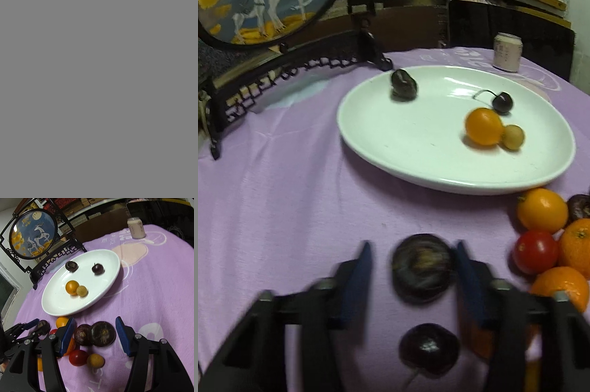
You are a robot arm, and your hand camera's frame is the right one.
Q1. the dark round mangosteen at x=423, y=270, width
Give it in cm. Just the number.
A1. 3.3

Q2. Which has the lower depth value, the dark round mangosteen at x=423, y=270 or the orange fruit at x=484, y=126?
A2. dark round mangosteen

